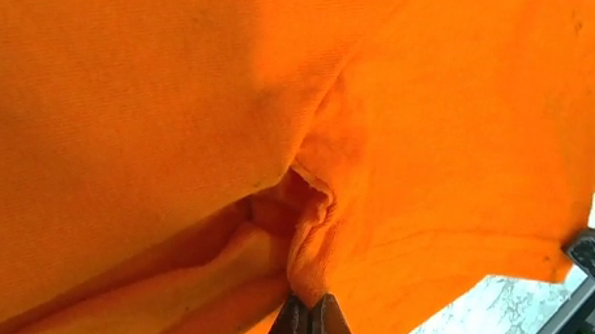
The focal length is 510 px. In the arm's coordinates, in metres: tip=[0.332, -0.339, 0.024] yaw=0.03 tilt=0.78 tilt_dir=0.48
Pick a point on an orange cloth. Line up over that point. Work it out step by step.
Orange cloth: at (158, 127)
Spot straight below the gripper: (298, 296)
Offset right in the image ≈ -0.033 m
Offset up in the image ≈ 0.060 m
Image right, in the arm's axes = (cos(yaw), sin(yaw)) = (cos(0.03), sin(0.03)) = (1.000, 0.030)
Image up, in the arm's axes = (-sin(yaw), cos(yaw)) = (-0.030, 1.000)
Move = offset right × image right + offset up × image up = -0.033 × (1.000, 0.030) + 0.060 × (-0.030, 1.000) = (-0.035, 0.059) m
New position = tip + move = (0.332, -0.339) + (-0.035, 0.059) = (0.297, -0.280) m
Distance to move = √((-0.035)² + 0.059²) = 0.069 m
Lined up already (within 0.02 m)? 0.069 ≥ 0.02, so no
